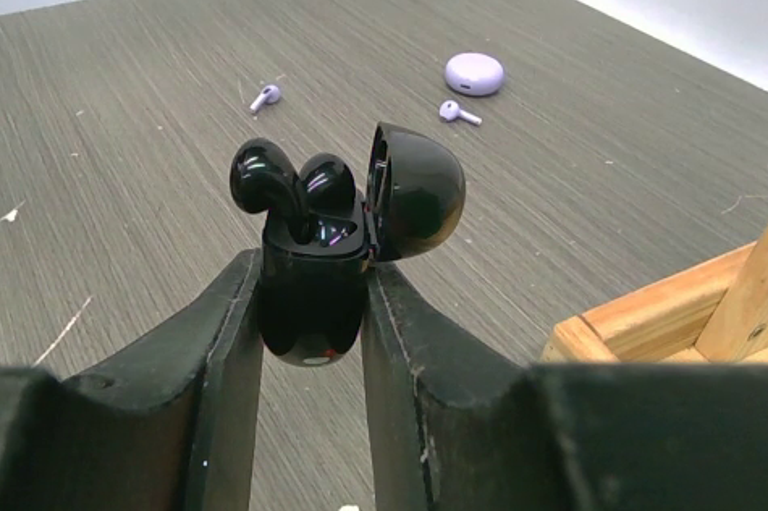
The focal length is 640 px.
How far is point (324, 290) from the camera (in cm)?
11.3
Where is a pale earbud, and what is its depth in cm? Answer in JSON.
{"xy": [450, 112], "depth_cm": 49.4}
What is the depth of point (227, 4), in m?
0.661
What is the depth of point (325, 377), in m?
0.316
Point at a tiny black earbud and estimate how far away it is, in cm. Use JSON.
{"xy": [262, 177], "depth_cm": 11.8}
